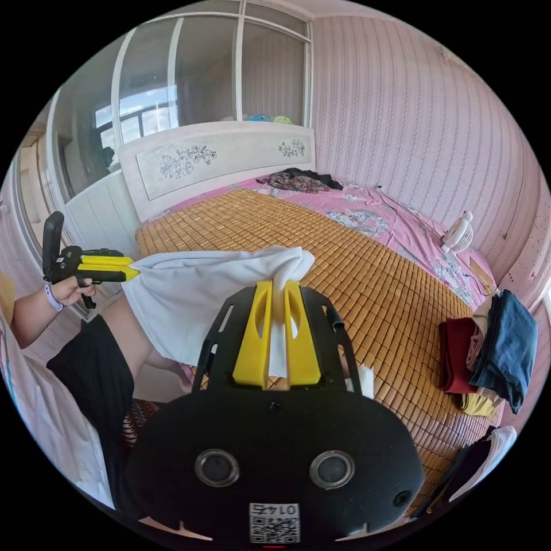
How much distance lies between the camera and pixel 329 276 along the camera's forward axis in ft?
1.888

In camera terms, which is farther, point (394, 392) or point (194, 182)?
point (194, 182)

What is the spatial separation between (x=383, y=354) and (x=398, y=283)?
0.332m

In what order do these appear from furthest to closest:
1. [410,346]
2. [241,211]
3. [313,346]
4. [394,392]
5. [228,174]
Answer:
[228,174]
[241,211]
[410,346]
[394,392]
[313,346]

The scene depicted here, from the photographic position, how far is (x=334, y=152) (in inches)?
61.87

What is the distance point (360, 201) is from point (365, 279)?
0.983m

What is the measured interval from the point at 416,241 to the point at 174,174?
1.784 m

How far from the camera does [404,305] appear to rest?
0.478 m

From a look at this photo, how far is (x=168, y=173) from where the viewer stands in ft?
2.901

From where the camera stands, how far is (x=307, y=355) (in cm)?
6.7

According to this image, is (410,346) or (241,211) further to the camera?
(241,211)

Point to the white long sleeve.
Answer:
(196,298)

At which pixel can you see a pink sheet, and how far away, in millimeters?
[396, 224], 925 millimeters

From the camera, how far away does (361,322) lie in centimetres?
44.8

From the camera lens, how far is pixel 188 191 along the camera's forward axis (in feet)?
3.552

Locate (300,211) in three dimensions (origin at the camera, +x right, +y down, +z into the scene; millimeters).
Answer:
(149, -434, 936)

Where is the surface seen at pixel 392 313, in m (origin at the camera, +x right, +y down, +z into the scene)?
(0.398, 0.109, 0.458)

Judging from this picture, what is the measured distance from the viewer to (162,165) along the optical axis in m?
0.817

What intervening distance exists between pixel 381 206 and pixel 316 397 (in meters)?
1.570
